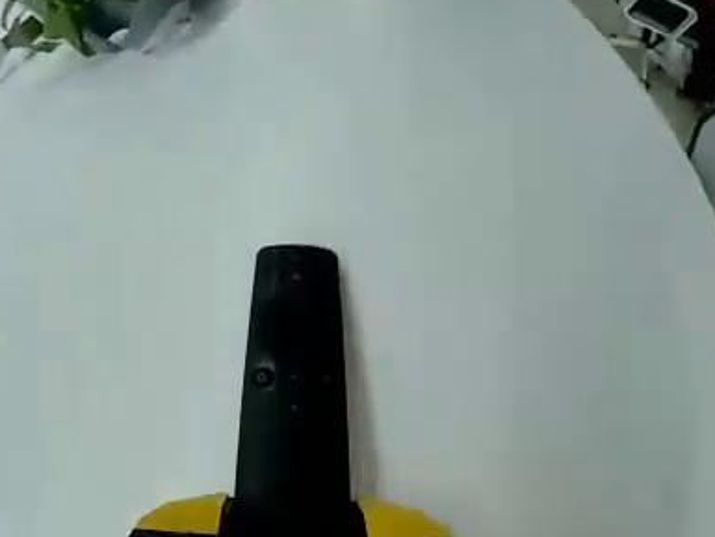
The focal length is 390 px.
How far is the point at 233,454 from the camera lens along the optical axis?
154 millimetres

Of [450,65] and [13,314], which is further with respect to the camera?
[450,65]

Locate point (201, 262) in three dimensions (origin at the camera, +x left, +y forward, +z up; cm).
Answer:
(8.5, 20.4, 0.4)

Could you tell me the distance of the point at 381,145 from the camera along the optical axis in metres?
0.23

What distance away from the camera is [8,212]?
25.6cm

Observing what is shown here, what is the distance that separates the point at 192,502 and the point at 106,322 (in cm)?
15.0

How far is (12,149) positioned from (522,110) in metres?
0.52

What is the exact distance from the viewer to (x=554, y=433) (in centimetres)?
14.7

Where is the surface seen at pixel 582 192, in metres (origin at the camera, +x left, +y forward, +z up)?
(-0.136, 0.205, 0.047)

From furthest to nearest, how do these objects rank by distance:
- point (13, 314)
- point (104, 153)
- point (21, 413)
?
point (104, 153) → point (13, 314) → point (21, 413)

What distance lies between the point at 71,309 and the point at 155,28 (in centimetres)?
34.3

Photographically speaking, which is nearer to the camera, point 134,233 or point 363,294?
point 363,294

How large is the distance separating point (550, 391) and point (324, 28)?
13.49 inches

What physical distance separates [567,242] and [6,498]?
1.210ft

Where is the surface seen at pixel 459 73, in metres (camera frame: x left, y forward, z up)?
(-0.082, 0.266, 0.147)

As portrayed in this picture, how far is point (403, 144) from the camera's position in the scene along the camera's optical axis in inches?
9.15

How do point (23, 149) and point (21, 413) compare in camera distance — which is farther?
point (23, 149)

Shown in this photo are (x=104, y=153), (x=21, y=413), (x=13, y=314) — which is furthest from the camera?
(x=104, y=153)

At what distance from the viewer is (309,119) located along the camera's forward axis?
0.25 meters

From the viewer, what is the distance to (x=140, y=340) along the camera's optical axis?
0.18 meters

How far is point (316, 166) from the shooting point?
0.23 m

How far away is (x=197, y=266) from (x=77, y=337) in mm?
90

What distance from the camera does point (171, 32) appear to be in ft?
1.19
